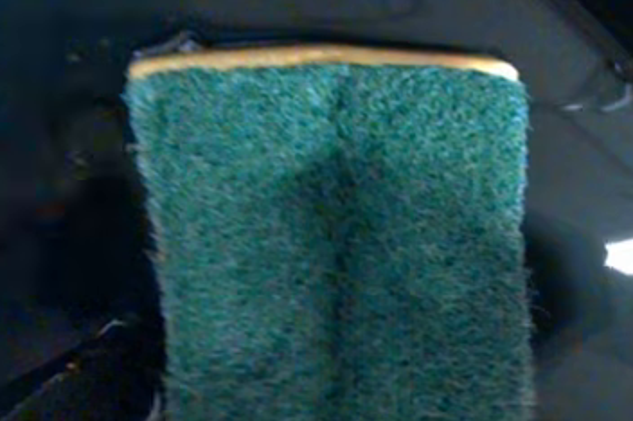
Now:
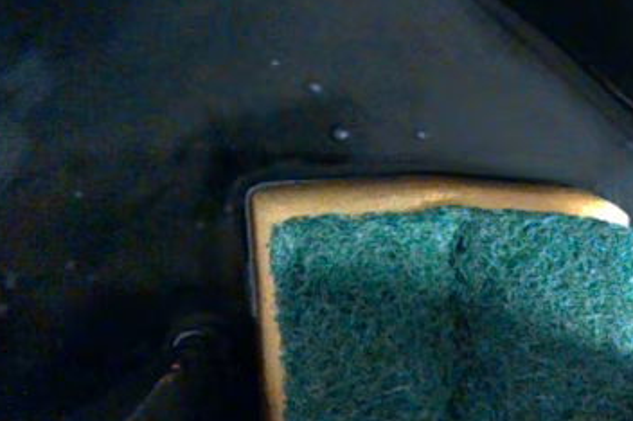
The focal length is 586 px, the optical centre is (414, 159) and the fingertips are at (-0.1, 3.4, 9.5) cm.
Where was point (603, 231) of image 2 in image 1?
[482, 81]
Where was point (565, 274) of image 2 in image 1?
[443, 125]
